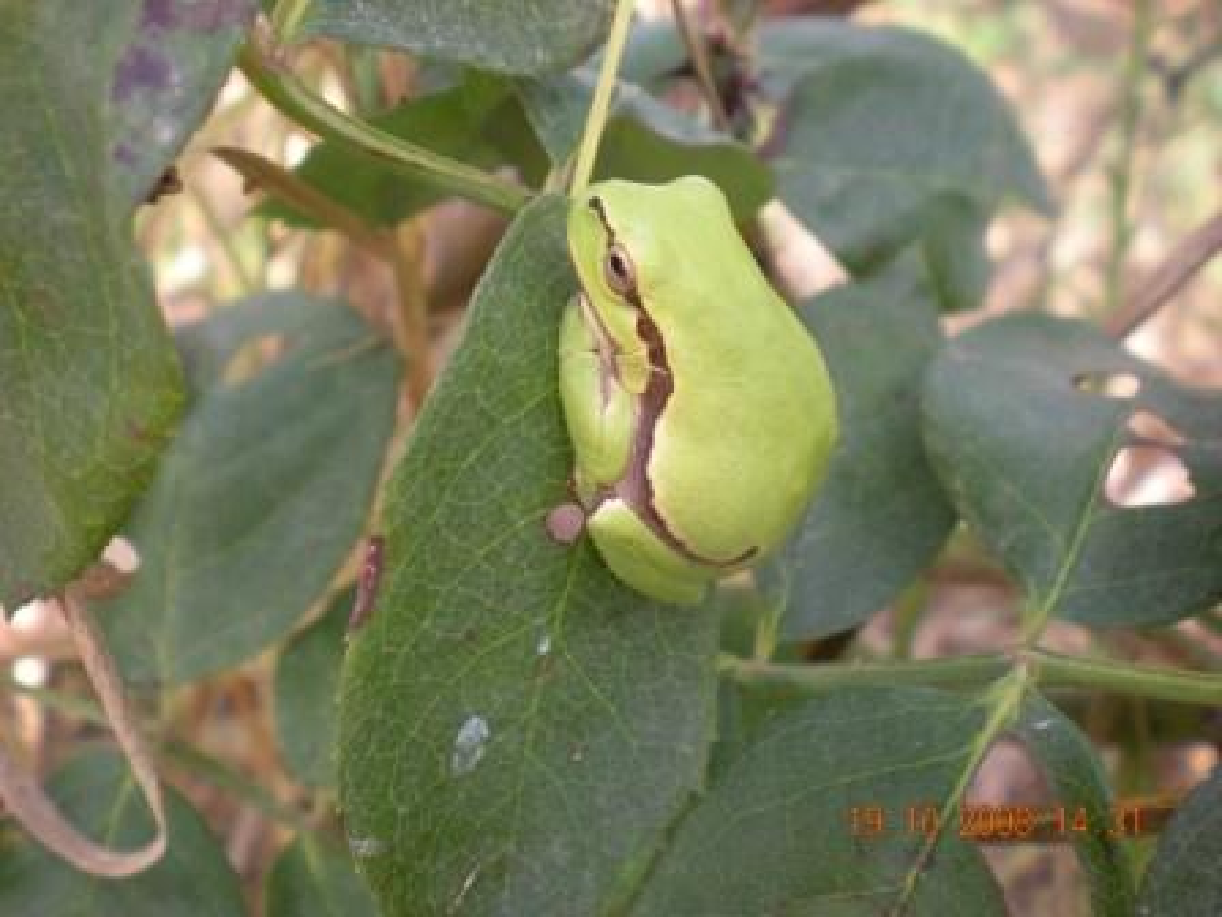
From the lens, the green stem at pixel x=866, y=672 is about 0.252m away.
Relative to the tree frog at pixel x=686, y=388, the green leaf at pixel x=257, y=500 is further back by 0.047m.
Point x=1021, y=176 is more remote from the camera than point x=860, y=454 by 0.051m.
